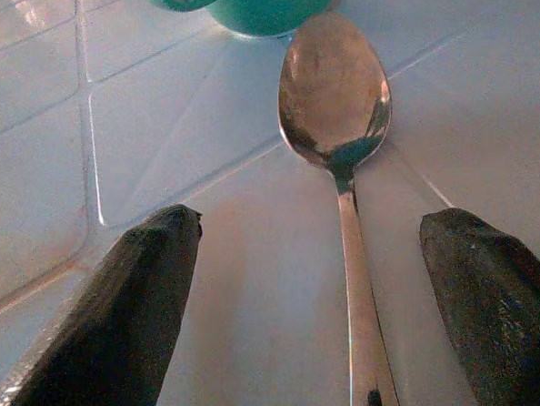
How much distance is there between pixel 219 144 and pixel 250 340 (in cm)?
7.7

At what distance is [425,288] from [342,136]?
5.4cm

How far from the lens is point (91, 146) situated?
16.1cm

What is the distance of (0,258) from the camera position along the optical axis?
133 mm

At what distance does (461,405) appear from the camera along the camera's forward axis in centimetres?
7.8

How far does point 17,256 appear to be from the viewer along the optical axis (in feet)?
0.433

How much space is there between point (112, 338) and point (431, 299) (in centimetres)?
7.5

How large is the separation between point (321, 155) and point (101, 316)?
83 mm

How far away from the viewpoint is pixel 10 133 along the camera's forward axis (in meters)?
0.182

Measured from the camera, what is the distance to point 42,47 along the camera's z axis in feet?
0.775

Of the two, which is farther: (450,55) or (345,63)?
(450,55)

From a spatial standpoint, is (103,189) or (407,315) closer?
(407,315)

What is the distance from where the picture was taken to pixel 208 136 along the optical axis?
5.84 inches

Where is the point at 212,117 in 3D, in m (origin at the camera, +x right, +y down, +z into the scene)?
(-0.025, -0.036, 0.155)

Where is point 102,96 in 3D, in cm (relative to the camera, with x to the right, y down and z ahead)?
(-8.4, -5.3, 18.3)

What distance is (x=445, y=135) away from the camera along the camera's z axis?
0.123 meters

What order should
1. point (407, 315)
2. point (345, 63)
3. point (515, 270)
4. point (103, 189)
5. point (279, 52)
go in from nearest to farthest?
point (515, 270)
point (407, 315)
point (345, 63)
point (103, 189)
point (279, 52)

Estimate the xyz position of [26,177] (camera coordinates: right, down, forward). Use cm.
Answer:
(-10.5, -1.1, 15.8)

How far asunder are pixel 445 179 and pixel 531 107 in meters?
0.044

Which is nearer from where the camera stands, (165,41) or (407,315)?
(407,315)

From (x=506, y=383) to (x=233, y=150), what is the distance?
4.27 inches

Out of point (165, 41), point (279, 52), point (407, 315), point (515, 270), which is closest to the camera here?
point (515, 270)

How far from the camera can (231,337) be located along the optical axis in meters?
0.099
